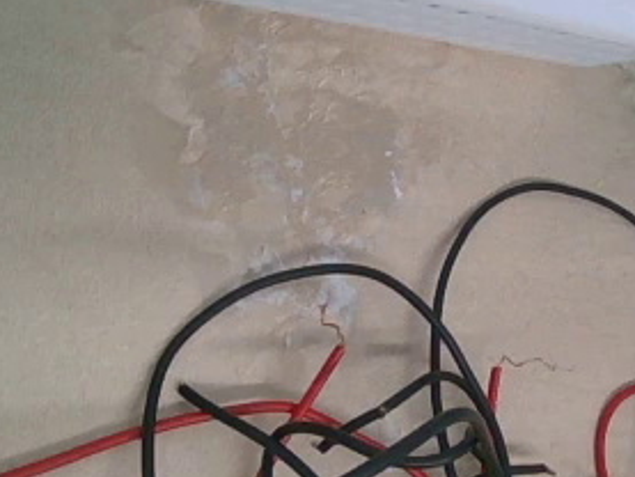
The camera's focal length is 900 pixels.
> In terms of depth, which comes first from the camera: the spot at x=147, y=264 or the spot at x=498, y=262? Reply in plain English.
The spot at x=147, y=264, by the look of it.
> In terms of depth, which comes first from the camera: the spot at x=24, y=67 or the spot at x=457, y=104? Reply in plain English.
The spot at x=24, y=67, by the look of it.
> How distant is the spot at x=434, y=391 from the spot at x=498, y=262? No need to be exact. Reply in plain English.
Straight line: 6 centimeters.
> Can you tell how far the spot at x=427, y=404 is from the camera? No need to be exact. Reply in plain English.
Roughly 29 centimeters from the viewpoint.
